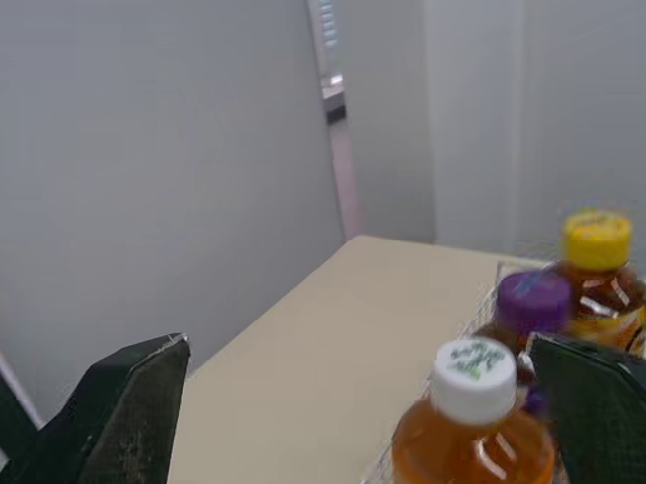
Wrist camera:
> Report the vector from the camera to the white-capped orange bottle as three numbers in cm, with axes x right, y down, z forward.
(5.5, 5.7, 18.0)
